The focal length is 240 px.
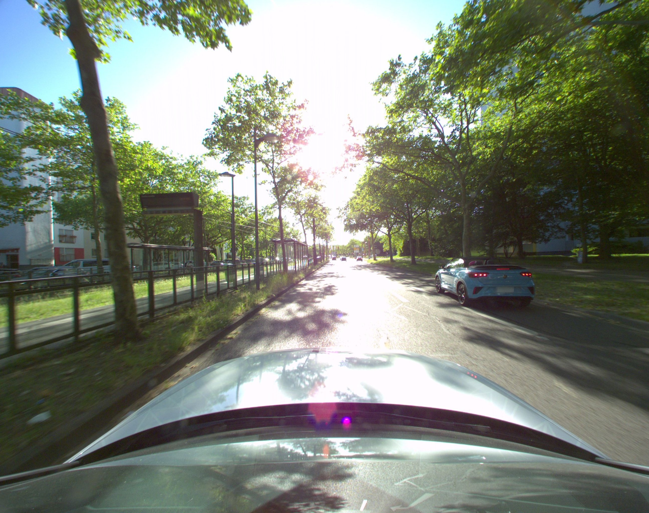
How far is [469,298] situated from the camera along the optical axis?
22.7 feet

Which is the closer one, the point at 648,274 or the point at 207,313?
the point at 207,313

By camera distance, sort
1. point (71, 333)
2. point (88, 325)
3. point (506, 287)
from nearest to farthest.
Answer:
point (71, 333)
point (88, 325)
point (506, 287)

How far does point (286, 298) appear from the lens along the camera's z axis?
8.81 m

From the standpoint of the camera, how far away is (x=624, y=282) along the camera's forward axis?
9020 millimetres

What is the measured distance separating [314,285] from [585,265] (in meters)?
16.8

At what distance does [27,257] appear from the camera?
28.1 meters

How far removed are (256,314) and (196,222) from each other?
3507 millimetres

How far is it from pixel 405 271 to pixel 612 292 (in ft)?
48.8

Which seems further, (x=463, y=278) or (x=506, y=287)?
(x=463, y=278)

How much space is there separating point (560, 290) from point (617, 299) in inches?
84.3

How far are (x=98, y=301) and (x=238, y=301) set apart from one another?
611 centimetres

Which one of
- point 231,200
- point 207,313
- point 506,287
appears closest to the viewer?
point 207,313

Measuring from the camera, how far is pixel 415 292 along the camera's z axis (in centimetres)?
973

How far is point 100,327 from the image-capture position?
12.6 feet

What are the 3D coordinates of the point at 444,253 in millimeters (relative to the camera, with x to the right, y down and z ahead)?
(19260, -275, 40489)

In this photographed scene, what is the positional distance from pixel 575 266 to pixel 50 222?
53356 mm

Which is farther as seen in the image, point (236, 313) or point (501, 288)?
point (501, 288)

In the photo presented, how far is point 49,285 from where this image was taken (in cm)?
327

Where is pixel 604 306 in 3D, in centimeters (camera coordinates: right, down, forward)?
(690, 128, 609)

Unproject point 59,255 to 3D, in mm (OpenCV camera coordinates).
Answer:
(-39801, 35, 35814)

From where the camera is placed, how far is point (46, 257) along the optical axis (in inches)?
1184

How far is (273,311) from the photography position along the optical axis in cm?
661
